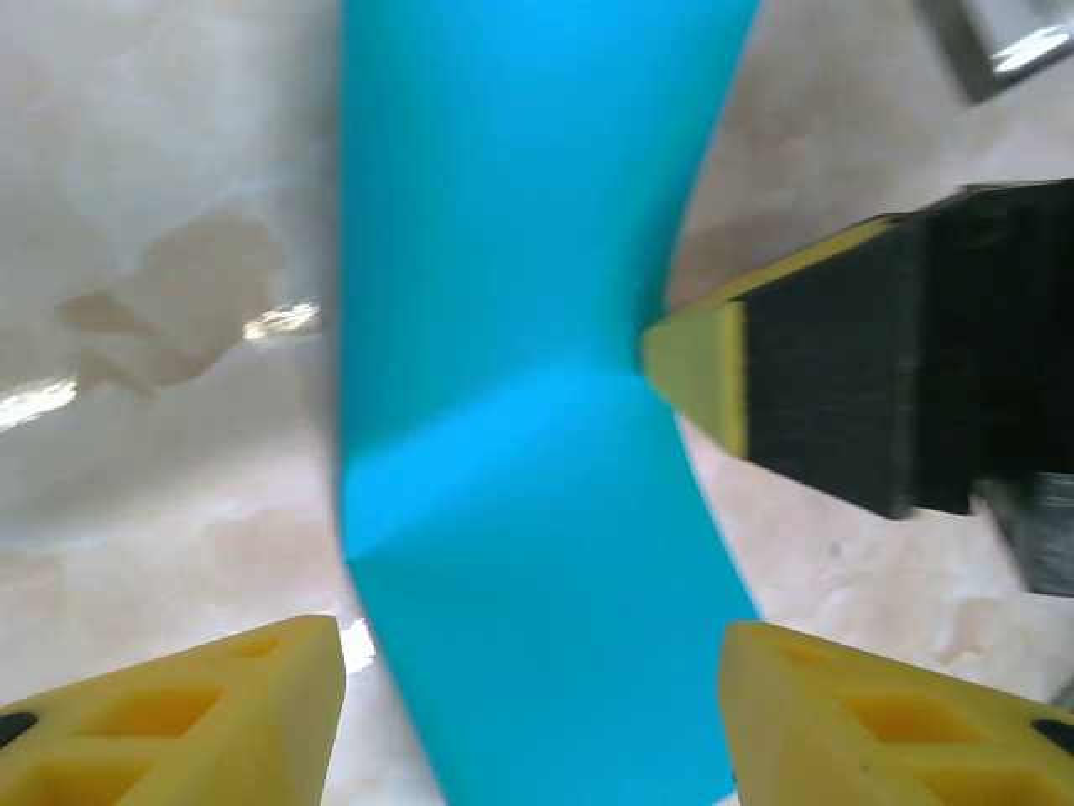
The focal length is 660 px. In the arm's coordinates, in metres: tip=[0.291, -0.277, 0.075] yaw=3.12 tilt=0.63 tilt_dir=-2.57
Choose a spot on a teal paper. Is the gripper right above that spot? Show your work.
Teal paper: pixel (549, 588)
Where the gripper would land: (386, 532)
Gap right in the picture ≈ 0.042 m
Gap up in the picture ≈ -0.021 m
Picture right, in the arm's axes = (cos(yaw), sin(yaw)) = (cos(3.12), sin(3.12)) = (-1.000, 0.022)
Picture up, in the arm's axes = (-sin(yaw), cos(yaw)) = (-0.022, -1.000)
Move = gap right * picture right + gap up * picture up = 0.042 * (-1.000, 0.022) + (-0.021) * (-0.022, -1.000) = (-0.042, 0.022) m
Target = tip + move = (0.291, -0.277) + (-0.042, 0.022) = (0.249, -0.255) m
Length of the move = sqrt((-0.042)^2 + 0.022^2) = 0.047 m
Lined up (within 0.02 m)? 0.047 >= 0.02, so no
